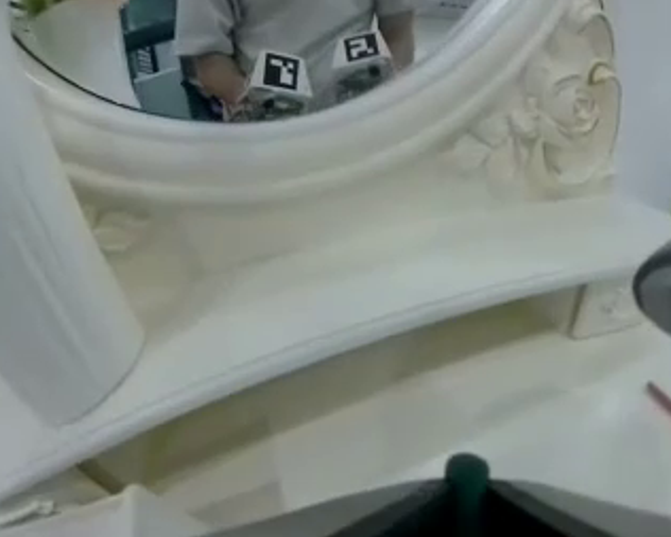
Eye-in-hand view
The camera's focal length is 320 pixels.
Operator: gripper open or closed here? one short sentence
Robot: I can't tell for sure, since only part of the gripper shows at the bottom edge.
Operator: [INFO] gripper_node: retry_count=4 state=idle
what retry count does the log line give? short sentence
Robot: The retry count is 4.
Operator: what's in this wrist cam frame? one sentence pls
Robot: A cream-white vanity with a carved oval mirror above a curved shelf, a white cylindrical object on the left, and a person holding devices with black-and-white markers reflected in the mirror.
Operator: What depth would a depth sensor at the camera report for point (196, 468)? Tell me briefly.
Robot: Maybe 22.1 cm.
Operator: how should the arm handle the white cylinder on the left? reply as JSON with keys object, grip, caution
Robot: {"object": "white cylinder", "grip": "gentle grip around the sides, kept upright", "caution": "avoid bumping the mirror frame behind it"}
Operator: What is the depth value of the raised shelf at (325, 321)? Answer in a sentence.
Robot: The depth is 18.5 cm.
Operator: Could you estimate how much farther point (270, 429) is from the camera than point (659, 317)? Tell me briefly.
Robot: About 17.1 cm further away.
